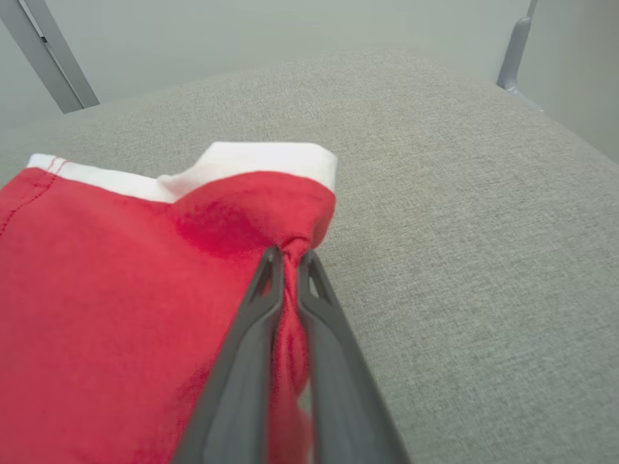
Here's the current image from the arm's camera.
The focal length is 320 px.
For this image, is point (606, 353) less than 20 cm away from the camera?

Yes.

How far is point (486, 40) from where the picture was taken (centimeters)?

77.1

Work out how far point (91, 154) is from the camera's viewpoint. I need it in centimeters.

25.1

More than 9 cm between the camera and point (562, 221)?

Yes.

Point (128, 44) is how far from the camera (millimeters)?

548

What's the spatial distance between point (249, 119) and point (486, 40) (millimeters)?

762

